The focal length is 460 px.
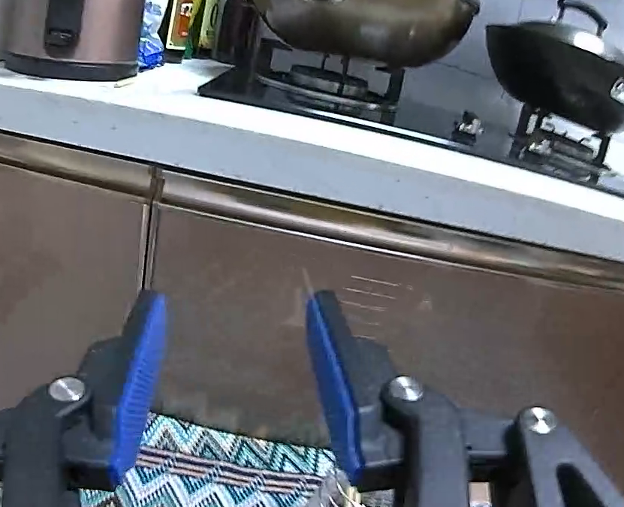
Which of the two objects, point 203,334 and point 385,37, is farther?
point 385,37

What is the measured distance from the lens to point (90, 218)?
14.97 inches

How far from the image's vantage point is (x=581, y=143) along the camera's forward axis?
2.165ft

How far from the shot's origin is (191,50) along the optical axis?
2.314ft

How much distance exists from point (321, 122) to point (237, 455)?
35.9 centimetres

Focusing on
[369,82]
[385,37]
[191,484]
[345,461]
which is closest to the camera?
[345,461]

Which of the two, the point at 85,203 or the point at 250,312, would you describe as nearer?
the point at 85,203

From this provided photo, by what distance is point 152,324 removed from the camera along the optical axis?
0.102m

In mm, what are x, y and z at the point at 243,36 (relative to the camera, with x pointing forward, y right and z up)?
(766, -117, 393)

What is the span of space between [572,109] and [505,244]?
0.334 m

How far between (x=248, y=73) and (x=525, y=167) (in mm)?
410

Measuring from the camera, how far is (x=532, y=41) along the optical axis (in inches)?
21.35

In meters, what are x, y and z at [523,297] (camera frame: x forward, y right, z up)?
(0.429, 0.212, -0.050)

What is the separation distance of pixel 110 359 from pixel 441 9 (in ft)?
1.773

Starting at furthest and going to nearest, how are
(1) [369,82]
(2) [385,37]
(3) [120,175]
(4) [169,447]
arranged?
(1) [369,82]
(2) [385,37]
(4) [169,447]
(3) [120,175]

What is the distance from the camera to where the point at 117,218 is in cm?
38.0

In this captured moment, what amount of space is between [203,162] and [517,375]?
0.410m

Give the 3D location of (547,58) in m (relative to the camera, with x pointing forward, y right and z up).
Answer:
(0.540, 0.339, 0.249)

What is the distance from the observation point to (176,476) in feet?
1.371

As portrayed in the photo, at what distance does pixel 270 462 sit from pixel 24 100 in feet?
1.442

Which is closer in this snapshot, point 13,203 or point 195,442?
point 13,203

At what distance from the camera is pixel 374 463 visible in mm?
74

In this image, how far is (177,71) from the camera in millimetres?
544
